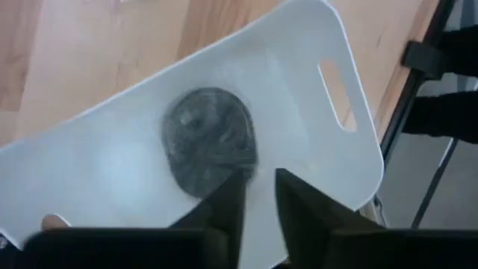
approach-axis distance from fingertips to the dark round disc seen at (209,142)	10.3 centimeters
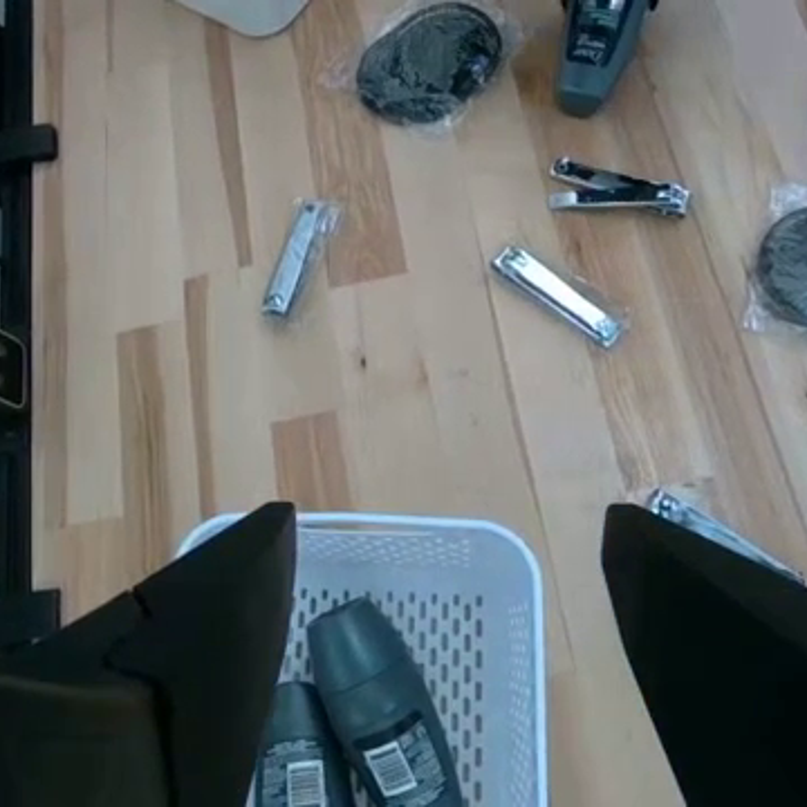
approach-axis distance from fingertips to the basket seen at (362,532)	18.1 centimeters
